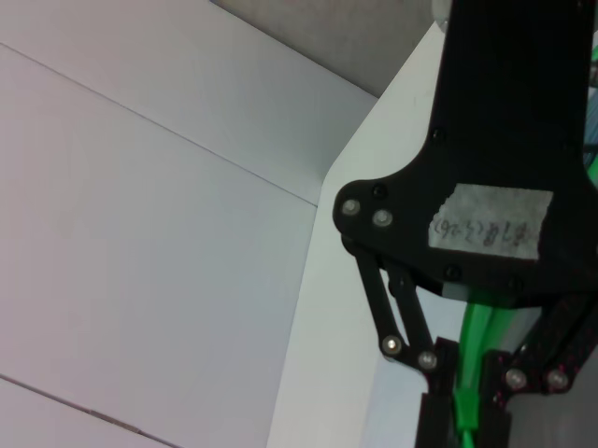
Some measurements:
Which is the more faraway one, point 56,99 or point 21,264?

point 56,99

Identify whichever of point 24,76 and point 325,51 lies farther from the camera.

point 325,51

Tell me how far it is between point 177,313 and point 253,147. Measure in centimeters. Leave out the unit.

29.3

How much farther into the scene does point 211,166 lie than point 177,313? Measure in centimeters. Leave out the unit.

14.8

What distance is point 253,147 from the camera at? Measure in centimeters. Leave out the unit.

78.4

